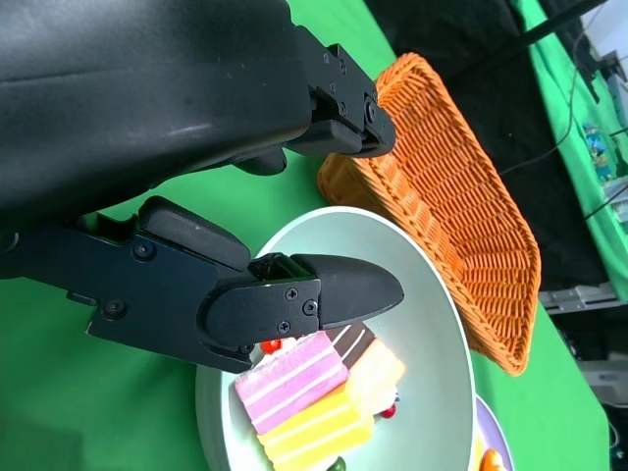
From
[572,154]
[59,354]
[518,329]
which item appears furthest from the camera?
[572,154]

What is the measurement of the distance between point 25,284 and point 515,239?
467 millimetres

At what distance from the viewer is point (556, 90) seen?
73.8cm

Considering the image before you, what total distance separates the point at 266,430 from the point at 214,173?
185mm

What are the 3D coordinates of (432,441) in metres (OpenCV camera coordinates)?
(0.082, 0.151, 0.281)

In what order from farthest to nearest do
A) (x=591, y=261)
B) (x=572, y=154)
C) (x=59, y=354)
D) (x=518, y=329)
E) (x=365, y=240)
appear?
(x=591, y=261), (x=572, y=154), (x=518, y=329), (x=365, y=240), (x=59, y=354)

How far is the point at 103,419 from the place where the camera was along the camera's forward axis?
0.205 metres

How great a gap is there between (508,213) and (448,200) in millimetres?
70

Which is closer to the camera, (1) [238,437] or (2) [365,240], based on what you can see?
(1) [238,437]

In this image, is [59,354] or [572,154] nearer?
[59,354]

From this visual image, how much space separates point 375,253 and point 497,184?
0.773 feet

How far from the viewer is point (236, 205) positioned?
0.988 ft

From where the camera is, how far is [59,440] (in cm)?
19.2

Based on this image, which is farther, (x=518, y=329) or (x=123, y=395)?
(x=518, y=329)

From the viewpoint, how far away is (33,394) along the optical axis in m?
0.190

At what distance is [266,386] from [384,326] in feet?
0.398

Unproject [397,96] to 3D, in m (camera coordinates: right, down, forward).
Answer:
(0.082, -0.150, 0.411)

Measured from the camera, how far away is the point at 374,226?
0.850ft

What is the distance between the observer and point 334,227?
245mm

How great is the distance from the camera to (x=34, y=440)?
187 millimetres

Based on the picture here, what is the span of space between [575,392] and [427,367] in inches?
18.73

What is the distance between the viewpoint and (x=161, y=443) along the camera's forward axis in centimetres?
22.0

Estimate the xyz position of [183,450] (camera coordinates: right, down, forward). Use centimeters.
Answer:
(-8.2, 12.7, 22.6)
